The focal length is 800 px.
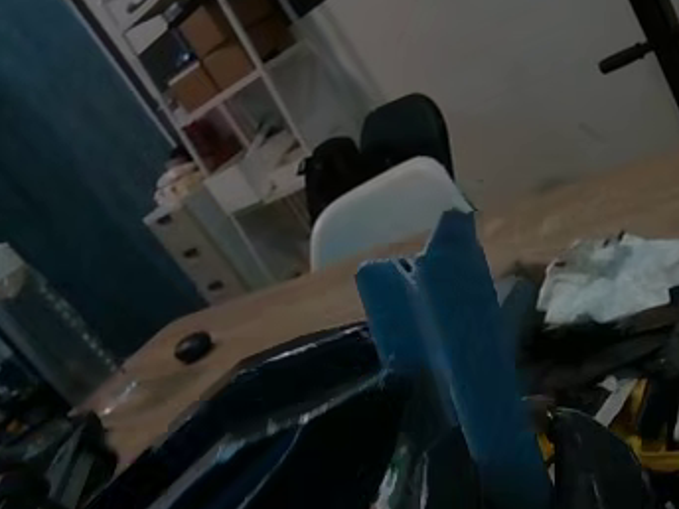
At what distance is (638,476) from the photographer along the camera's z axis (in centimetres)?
8.2

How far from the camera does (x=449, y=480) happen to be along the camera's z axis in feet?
0.280

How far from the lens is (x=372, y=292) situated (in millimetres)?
119

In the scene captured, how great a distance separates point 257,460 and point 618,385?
0.184 meters

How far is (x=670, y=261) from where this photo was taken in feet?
1.064

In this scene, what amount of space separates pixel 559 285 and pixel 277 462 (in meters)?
0.254

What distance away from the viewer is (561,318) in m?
0.333

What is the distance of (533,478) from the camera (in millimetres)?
89

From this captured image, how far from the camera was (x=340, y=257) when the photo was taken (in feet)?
3.755

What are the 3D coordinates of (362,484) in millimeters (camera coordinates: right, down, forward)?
(4, 37, 129)

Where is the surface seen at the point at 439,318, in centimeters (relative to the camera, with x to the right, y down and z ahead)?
(1.2, 0.8, 9.6)

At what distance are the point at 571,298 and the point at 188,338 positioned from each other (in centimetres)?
70.3

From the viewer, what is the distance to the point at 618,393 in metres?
0.269

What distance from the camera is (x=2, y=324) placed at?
93.2 cm

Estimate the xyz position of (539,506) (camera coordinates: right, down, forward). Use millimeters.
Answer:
(23, 29, 88)
